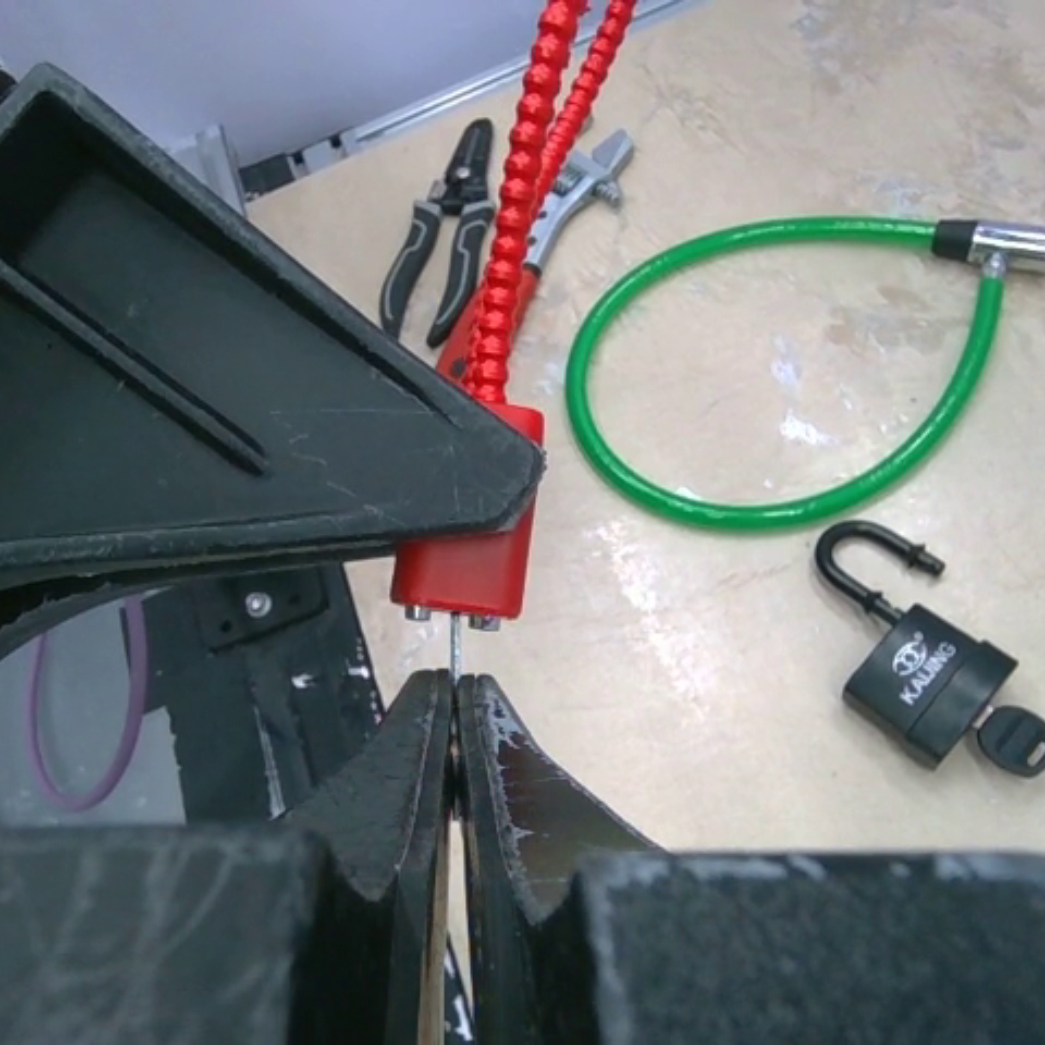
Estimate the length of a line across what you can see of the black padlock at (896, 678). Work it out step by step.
Physical span ~ 5.3 cm
Edges: (859, 707), (960, 631)
Span in the image = sqrt((960 - 859)**2 + (707 - 631)**2) = 126 px
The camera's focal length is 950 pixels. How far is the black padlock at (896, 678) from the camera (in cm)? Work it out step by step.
Distance from the camera = focal length * physical span / span in the image = 950 * 5.3 / 126 = 40.0 cm
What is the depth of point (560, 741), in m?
0.447
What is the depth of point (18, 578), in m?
0.121
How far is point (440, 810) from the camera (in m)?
0.087
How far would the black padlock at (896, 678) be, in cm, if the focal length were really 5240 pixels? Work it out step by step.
Distance from the camera = focal length * physical span / span in the image = 5240 * 5.3 / 126 = 220.4 cm
